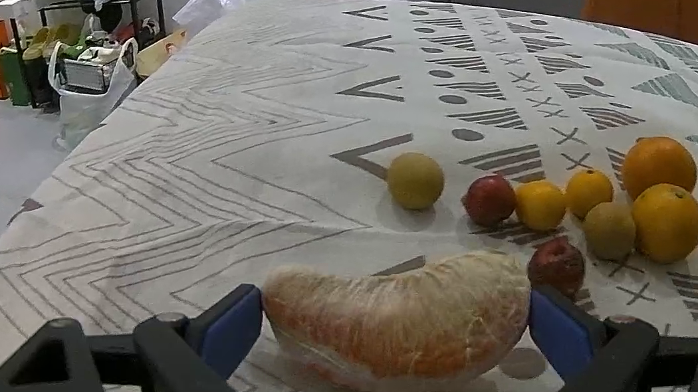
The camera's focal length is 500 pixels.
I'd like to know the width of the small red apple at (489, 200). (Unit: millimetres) 23 millimetres
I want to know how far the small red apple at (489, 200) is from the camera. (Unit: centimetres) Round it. 22 centimetres
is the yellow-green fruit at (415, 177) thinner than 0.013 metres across no
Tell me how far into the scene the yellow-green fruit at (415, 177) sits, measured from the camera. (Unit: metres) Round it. 0.22 metres
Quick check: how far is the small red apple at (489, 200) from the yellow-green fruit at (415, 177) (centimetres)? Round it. 3 centimetres
